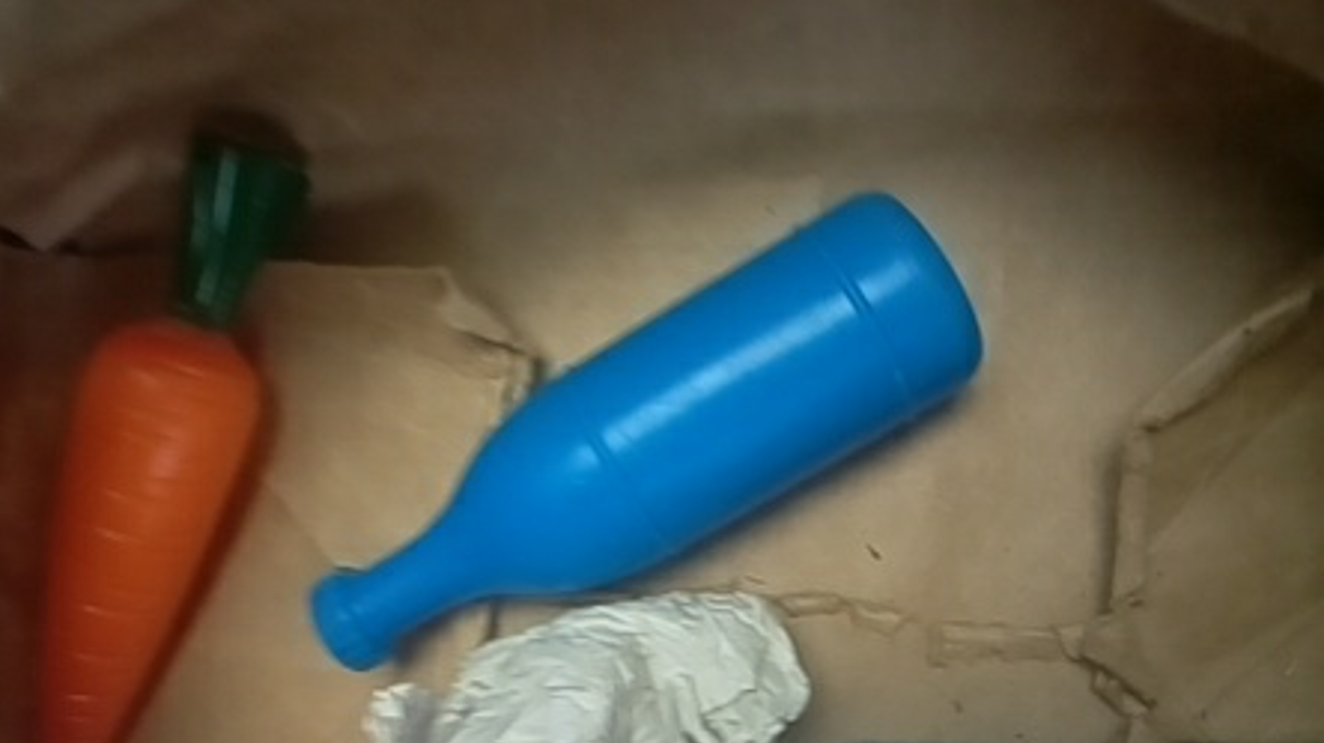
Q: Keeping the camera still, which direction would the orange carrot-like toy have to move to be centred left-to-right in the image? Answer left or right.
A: Right.
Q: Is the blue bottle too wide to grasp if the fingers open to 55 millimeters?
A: No.
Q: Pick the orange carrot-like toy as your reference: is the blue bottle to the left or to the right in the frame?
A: Right.
